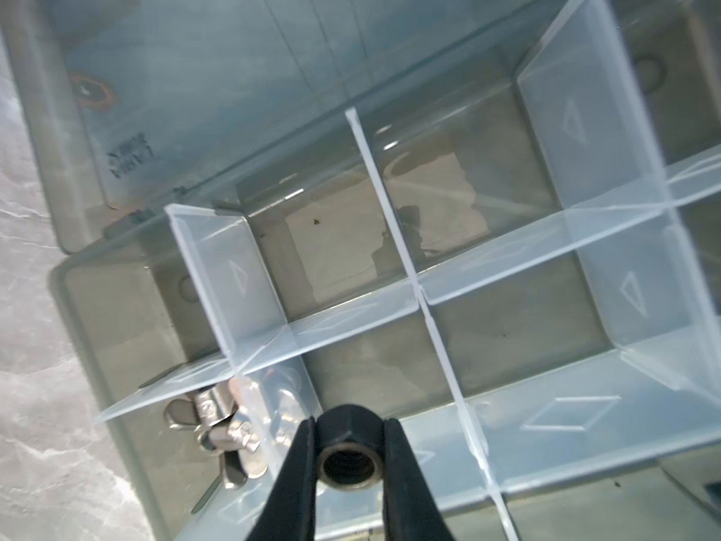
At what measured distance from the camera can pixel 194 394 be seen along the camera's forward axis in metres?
0.152

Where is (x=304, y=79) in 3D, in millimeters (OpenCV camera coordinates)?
(-28, -90, 150)

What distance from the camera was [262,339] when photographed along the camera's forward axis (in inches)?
5.29

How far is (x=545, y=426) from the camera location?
12.0 centimetres

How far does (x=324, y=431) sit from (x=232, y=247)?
8.8 cm

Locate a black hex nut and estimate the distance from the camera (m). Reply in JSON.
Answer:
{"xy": [349, 461], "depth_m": 0.091}

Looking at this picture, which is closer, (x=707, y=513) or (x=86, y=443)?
(x=707, y=513)

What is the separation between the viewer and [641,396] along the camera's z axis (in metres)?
0.115

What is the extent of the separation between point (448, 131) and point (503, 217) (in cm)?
4.7

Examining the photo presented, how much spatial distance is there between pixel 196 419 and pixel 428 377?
0.400 ft

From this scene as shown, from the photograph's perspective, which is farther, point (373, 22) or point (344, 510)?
point (373, 22)

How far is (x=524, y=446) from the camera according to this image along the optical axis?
11.5 centimetres

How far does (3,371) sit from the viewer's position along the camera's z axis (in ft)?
0.657

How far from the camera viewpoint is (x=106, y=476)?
0.198m

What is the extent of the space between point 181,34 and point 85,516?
29.4 cm

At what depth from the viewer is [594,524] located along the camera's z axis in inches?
6.27

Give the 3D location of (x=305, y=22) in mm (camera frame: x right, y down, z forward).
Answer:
(-27, -115, 147)

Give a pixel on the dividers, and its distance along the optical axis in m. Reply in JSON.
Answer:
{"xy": [227, 277], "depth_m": 0.126}

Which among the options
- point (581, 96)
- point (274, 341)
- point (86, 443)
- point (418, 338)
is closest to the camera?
point (581, 96)
